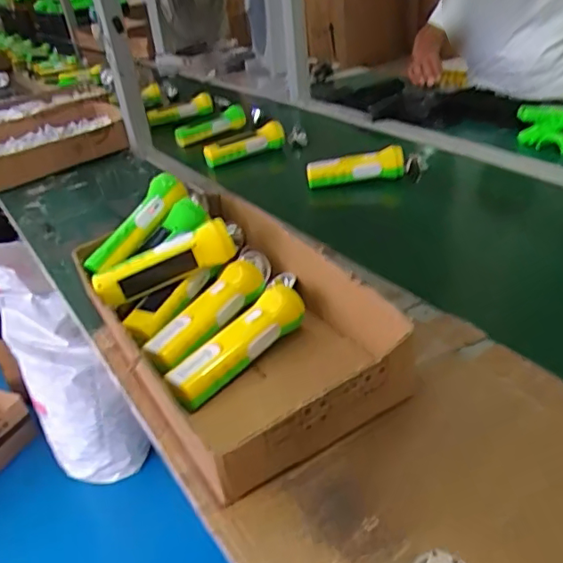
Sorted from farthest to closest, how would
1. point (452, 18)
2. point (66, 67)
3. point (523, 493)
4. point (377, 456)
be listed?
point (66, 67)
point (452, 18)
point (377, 456)
point (523, 493)

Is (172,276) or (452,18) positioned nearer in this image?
(172,276)

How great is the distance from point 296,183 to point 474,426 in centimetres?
80.9

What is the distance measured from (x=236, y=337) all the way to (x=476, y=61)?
4.816ft

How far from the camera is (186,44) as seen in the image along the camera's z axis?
2119mm

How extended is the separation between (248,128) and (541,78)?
3.343 feet

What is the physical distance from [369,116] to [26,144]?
741mm

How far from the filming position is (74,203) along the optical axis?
1.030 m

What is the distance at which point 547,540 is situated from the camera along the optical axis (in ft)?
1.306

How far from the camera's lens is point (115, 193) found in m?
1.061

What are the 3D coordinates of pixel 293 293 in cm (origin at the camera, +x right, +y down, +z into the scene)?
(1.3, 1.3, 60.9)

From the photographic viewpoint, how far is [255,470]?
446mm

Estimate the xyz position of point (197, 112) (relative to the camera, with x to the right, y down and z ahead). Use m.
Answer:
(-0.195, -0.392, 1.300)

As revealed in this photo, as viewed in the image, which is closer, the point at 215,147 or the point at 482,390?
the point at 482,390

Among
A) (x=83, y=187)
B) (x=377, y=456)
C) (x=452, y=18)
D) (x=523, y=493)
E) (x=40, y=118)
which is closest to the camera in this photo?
(x=523, y=493)

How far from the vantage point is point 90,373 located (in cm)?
124.8

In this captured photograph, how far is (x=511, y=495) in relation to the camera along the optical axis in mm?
431

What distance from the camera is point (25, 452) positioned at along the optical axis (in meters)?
1.417

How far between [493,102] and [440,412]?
0.913m

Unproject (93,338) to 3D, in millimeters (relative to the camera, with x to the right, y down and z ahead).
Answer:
(-225, 68, 672)

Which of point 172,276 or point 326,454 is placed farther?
point 172,276

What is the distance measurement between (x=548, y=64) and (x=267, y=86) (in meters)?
0.839

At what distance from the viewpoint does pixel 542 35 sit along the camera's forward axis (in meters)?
1.642
